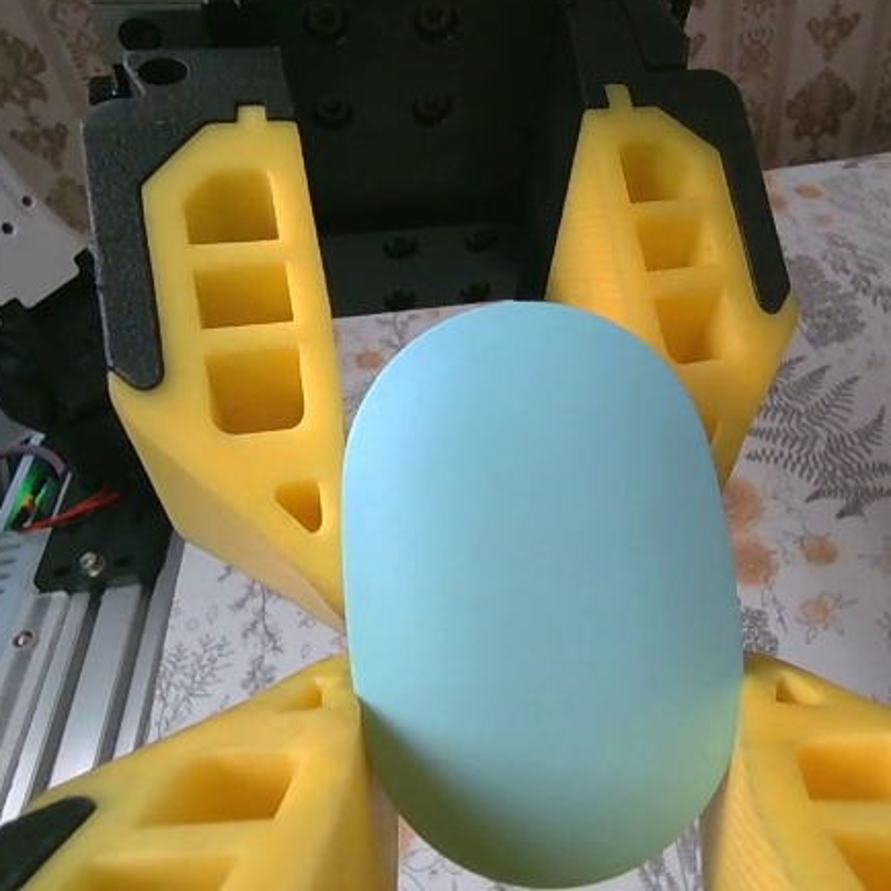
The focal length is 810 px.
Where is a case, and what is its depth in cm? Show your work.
Position in the image: (534, 623)
Edges: (345, 619), (732, 570)
Apparent size = √((732 − 345)² + (619 − 570)²) = 390 px
Actual size ≈ 3.9 cm
Distance = focal length × actual size / apparent size = 810 × 3.9 / 390 = 8.1 cm
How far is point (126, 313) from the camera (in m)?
0.090
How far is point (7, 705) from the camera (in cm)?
41.3
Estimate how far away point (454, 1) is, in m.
0.124
